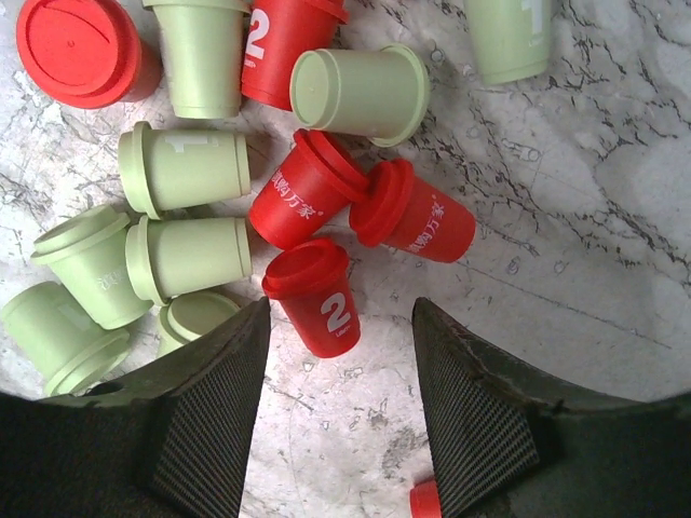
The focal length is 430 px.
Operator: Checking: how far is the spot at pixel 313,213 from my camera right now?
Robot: 15.8 cm
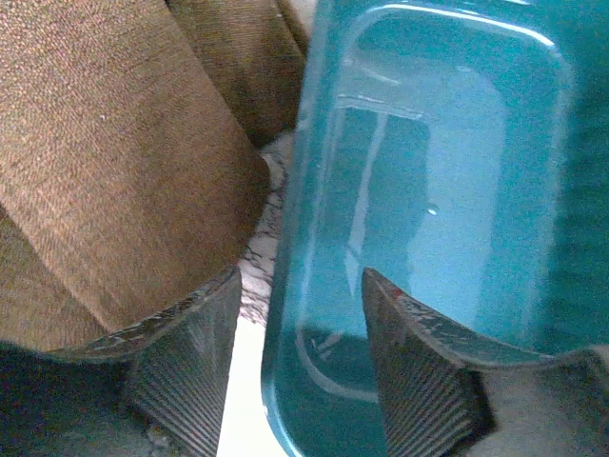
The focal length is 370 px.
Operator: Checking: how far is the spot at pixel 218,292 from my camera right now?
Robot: 12.1 cm
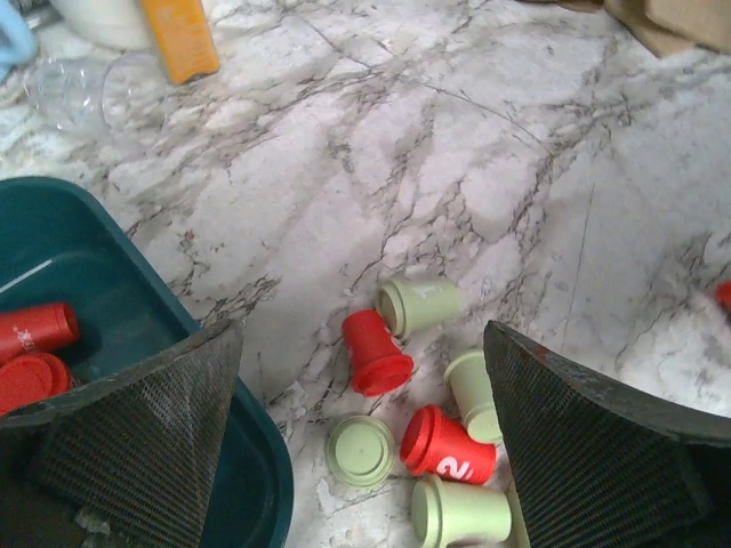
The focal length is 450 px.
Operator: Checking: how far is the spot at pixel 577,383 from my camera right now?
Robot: 9.0 cm
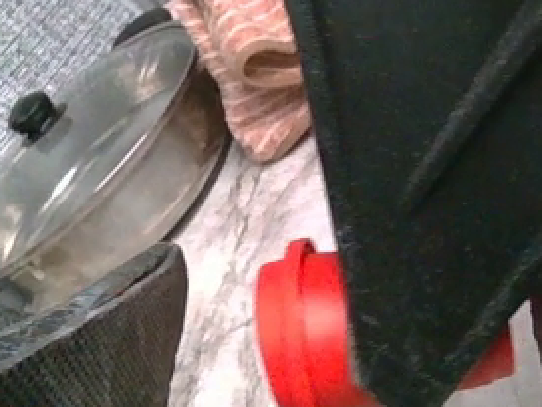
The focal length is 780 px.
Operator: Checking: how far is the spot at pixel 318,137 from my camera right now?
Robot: 11.8 cm
